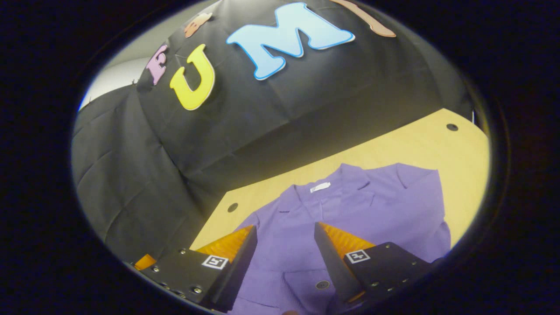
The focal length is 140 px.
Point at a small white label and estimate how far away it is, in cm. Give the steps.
Pixel: (320, 187)
Endpoints: (309, 190), (330, 183)
Size in the image = √((330 − 309)² + (190 − 183)²) = 22 px
Actual size ≈ 5.6 cm
Depth = focal length × actual size ÷ size in the image = 140 × 5.6 ÷ 22 = 35.6 cm
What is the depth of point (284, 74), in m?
0.341
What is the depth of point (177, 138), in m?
0.615
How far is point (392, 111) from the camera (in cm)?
32.3
